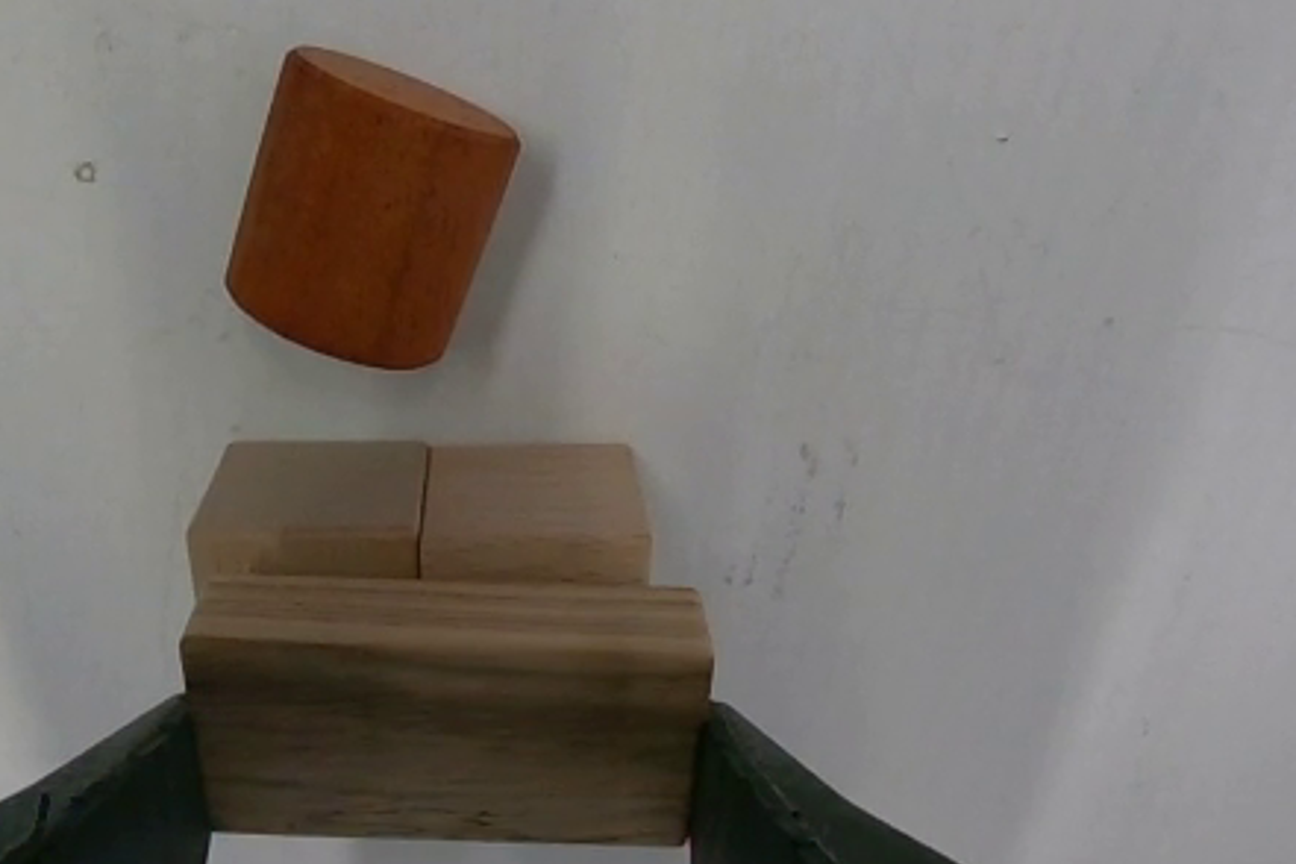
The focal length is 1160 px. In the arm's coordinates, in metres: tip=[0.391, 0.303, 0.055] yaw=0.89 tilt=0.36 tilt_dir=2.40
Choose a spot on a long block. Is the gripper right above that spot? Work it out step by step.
Long block: pixel (445, 712)
Spot straight below the gripper: (449, 721)
Gap right in the image ≈ 0.000 m
Gap up in the image ≈ 0.010 m
Image right, in the arm's axes = (cos(yaw), sin(yaw)) = (cos(0.89), sin(0.89)) = (0.629, 0.777)
Image up, in the arm's axes = (-sin(yaw), cos(yaw)) = (-0.777, 0.629)
Move = gap right × image right + gap up × image up = 0.000 × (0.629, 0.777) + 0.010 × (-0.777, 0.629) = (-0.008, 0.006) m
Goal = tip + move = (0.391, 0.303) + (-0.008, 0.006) = (0.383, 0.309) m
Distance to move = √((-0.008)² + 0.006²) = 0.010 m
Lined up (within 0.02 m)? 0.010 < 0.02, so yes
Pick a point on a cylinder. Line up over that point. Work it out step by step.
Cylinder: pixel (374, 204)
Spot straight below the gripper: (449, 721)
Gap right in the image ≈ -0.007 m
Gap up in the image ≈ 0.063 m
Image right, in the arm's axes = (cos(yaw), sin(yaw)) = (cos(0.89), sin(0.89)) = (0.629, 0.777)
Image up, in the arm's axes = (-sin(yaw), cos(yaw)) = (-0.777, 0.629)
Move = gap right × image right + gap up × image up = -0.007 × (0.629, 0.777) + 0.063 × (-0.777, 0.629) = (-0.053, 0.034) m
Goal = tip + move = (0.391, 0.303) + (-0.053, 0.034) = (0.338, 0.337) m
Distance to move = √((-0.053)² + 0.034²) = 0.063 m
Lined up already (within 0.02 m)? 0.063 ≥ 0.02, so no
